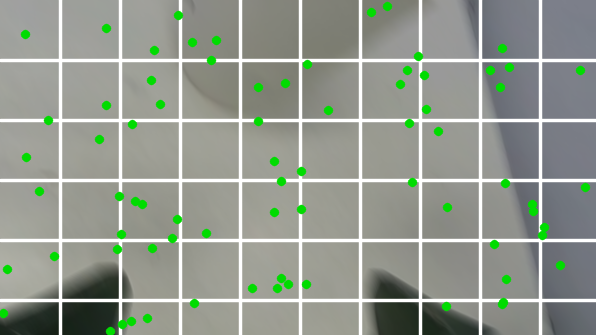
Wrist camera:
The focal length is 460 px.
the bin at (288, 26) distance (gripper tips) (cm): 27.9
